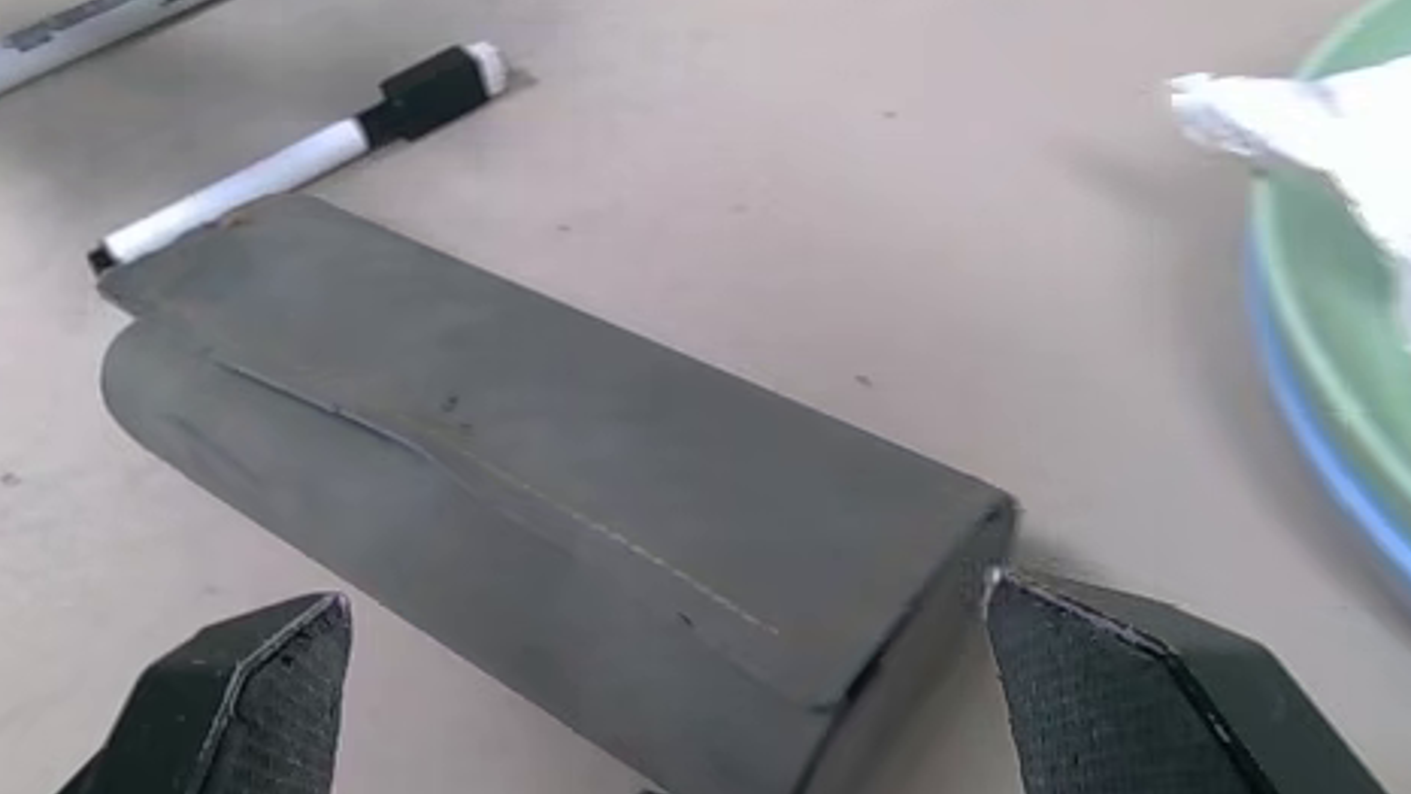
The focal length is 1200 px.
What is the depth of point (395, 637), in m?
0.204
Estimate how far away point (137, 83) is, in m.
0.344
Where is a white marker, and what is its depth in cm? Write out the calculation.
Location: (461, 80)
Endpoints: (92, 264), (500, 59)
Span in the image = √((500 - 92)² + (264 - 59)²) = 457 px
True span ≈ 11.2 cm
Depth = focal length × true span / span in the image = 1200 × 11.2 / 457 = 29.4 cm
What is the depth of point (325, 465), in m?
0.193
